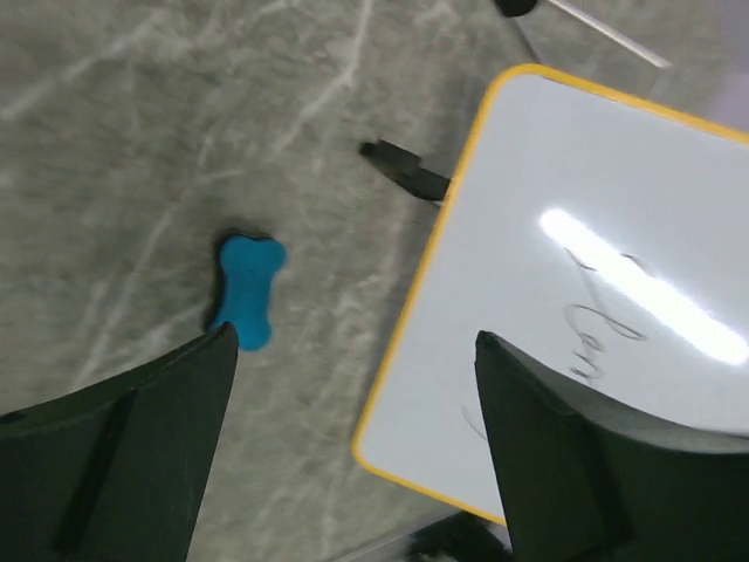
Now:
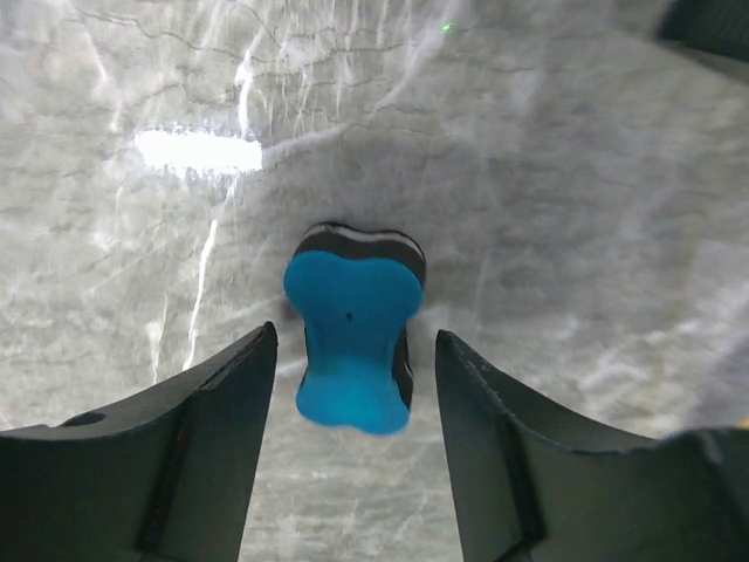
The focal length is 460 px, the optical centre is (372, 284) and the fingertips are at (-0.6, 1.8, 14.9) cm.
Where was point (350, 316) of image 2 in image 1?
[251, 271]
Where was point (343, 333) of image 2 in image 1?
[245, 281]
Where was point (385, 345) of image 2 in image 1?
[265, 286]
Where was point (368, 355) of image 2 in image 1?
[255, 293]
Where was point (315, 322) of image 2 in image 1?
[234, 277]
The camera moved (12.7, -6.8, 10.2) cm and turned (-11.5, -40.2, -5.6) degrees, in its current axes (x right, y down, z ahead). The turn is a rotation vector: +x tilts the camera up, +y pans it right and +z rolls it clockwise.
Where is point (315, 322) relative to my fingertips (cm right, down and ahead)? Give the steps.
In image 1: (234, 277)
Lens distortion: small
Corrected for the turn = (234, 277) rotated by (11.5, 40.2, 5.6) degrees = (580, 179)
Shift in x = 580 − 315 = 265 px
Pixels from centre = 580 − 372 = 208 px
Depth = (focal length × move right − pixels from centre × move ahead) ÷ shift = (460 × 12.7 − 208 × 10.2) ÷ 265 = (5842 − 2121.6) ÷ 265 = 3720.4 ÷ 265 = 14.0 cm
Right of the camera = (x − centre x) × depth ÷ focal length = (315 − 372) × 14.0 ÷ 460 = -1.7 cm
Down from the camera = (y − centre y) × depth ÷ focal length = (322 − 284) × 14.0 ÷ 460 = 1.2 cm
Offset = (right, down, depth) − fingertips = (-1.7, 1.2, 14.0) − (-0.6, 1.8, 14.9) = (-1.1, -0.6, -0.9) cm
Between the fingers? maybe
